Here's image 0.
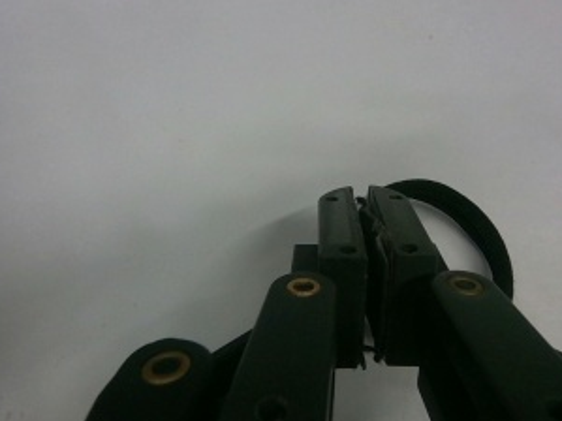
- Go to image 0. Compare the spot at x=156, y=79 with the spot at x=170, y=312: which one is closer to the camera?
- the spot at x=170, y=312
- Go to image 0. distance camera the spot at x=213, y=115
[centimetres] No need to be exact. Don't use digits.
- fifteen centimetres
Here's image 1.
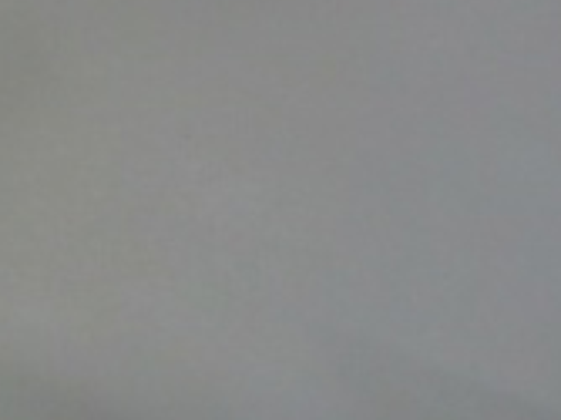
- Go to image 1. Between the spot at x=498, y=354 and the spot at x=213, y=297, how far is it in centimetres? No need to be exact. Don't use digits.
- seven centimetres
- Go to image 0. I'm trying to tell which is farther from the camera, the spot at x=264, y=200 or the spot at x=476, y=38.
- the spot at x=476, y=38
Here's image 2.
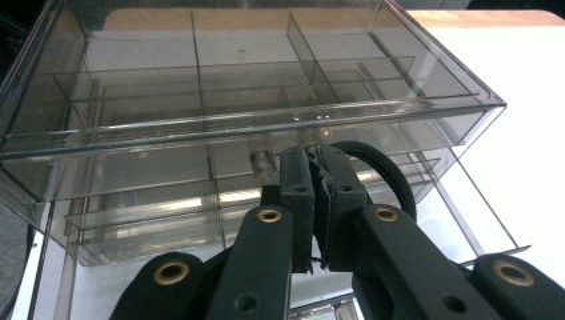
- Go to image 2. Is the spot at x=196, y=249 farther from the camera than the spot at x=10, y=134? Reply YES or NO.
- YES
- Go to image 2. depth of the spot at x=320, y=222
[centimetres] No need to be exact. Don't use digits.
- nine centimetres
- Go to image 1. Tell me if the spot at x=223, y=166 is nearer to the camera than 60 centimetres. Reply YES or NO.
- YES
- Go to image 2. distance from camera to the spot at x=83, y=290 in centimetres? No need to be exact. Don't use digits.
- seventeen centimetres
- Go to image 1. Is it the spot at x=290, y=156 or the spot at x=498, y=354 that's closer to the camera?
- the spot at x=498, y=354
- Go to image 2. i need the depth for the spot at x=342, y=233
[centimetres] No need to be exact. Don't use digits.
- eight centimetres
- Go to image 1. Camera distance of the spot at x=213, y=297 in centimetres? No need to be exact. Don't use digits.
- twenty centimetres
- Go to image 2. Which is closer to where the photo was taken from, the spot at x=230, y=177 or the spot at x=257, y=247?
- the spot at x=257, y=247
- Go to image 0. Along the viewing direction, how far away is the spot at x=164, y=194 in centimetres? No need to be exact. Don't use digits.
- thirteen centimetres
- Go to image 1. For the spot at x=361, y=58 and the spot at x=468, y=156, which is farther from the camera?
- the spot at x=361, y=58
